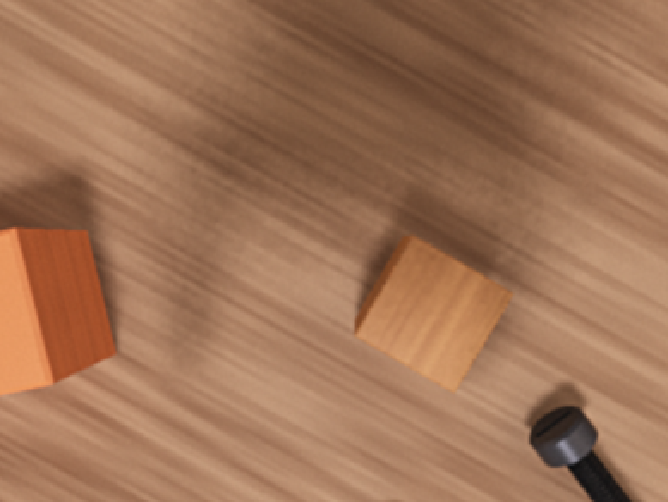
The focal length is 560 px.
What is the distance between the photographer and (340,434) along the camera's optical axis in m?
0.179

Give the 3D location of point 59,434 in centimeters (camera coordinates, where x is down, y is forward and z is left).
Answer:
(6.0, 18.2, 9.0)

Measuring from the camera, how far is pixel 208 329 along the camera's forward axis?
0.590ft

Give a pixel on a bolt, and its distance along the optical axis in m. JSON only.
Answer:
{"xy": [572, 447], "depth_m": 0.157}

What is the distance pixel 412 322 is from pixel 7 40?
0.508 feet

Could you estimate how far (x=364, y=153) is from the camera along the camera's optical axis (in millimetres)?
177

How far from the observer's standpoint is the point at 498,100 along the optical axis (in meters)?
0.175

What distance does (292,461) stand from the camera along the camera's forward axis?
0.180 meters

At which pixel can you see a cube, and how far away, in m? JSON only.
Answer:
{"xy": [430, 312], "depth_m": 0.146}

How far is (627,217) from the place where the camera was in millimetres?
174

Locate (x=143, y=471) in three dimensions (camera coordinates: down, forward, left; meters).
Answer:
(0.073, 0.182, 0.063)

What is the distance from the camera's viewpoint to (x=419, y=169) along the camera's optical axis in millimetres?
176

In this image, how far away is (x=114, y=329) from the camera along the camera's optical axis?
181 mm
